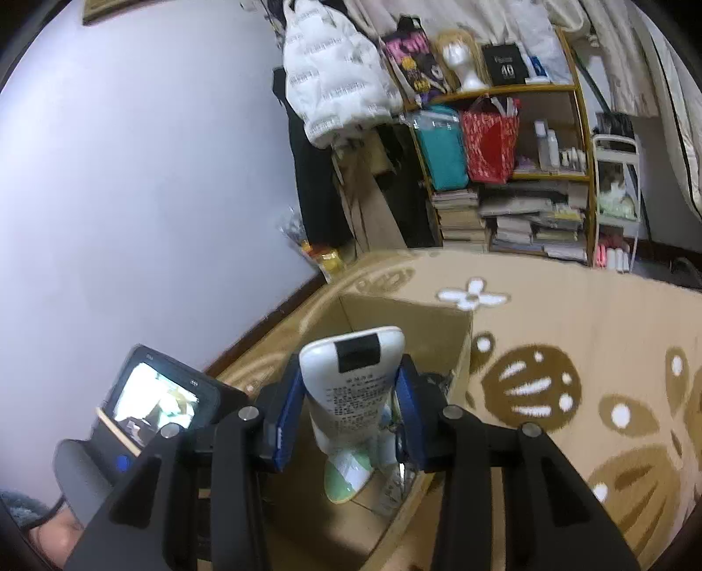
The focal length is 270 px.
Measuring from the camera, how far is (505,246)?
3.229 ft

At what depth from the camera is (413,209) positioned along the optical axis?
3.848ft

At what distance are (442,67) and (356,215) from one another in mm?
753

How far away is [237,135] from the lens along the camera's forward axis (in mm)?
1006

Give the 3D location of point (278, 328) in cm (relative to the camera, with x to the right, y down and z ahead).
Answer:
(-14.2, 7.3, 51.6)

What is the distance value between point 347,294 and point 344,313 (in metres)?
0.027

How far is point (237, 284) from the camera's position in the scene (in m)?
1.158

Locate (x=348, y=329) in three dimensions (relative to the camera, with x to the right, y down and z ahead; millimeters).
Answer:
(-4, 43, 310)

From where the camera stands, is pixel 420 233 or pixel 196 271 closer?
pixel 196 271

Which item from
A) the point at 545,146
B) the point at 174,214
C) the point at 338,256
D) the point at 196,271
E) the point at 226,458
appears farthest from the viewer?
the point at 338,256

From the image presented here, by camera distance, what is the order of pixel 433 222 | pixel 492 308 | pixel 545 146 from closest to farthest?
pixel 492 308
pixel 545 146
pixel 433 222

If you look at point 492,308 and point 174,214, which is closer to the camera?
point 492,308

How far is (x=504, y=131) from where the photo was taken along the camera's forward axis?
26.32 inches

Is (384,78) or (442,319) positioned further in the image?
(384,78)

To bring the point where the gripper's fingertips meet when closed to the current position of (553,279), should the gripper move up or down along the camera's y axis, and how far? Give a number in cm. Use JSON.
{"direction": "up", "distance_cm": 5.6}

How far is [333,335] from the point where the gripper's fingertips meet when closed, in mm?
162

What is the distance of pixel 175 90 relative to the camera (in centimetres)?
73.7

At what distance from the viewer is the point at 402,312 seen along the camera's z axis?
0.258m

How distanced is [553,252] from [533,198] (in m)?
0.229

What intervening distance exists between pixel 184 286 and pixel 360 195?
84.4cm

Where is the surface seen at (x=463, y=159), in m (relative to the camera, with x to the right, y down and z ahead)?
(0.410, -0.483, 0.844)

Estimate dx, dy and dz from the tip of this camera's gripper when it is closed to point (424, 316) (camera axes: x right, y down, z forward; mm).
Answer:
(67, -13, 117)

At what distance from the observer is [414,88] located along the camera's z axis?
0.788 metres

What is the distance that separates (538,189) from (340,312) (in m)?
1.016

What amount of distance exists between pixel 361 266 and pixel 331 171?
1.939 ft

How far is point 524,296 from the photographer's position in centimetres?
34.1

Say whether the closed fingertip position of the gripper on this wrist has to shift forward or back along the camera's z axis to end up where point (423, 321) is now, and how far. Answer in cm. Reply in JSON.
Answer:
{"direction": "forward", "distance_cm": 12.1}
